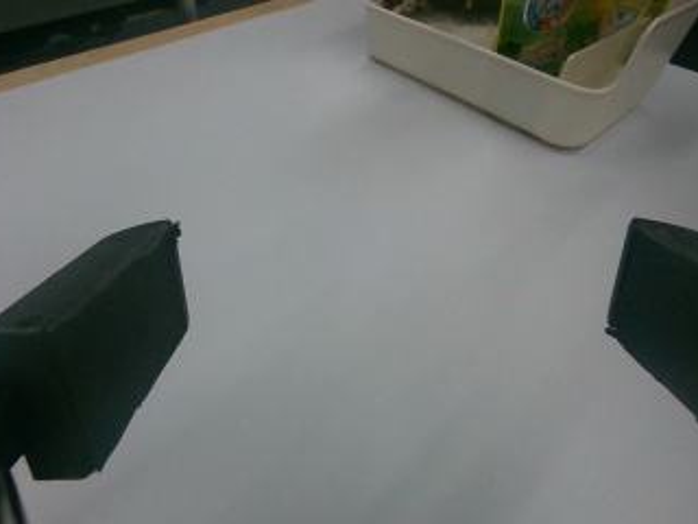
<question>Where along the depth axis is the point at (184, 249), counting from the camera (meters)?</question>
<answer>About 0.261 meters.</answer>
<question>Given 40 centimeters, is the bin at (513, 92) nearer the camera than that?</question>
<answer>Yep.</answer>
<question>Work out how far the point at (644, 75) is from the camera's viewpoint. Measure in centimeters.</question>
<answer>About 33.0 centimeters.</answer>
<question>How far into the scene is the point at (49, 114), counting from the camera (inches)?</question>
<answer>About 13.7 inches.</answer>
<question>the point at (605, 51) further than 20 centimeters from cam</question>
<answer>Yep.</answer>
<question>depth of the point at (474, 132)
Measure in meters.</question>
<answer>About 0.353 meters.</answer>
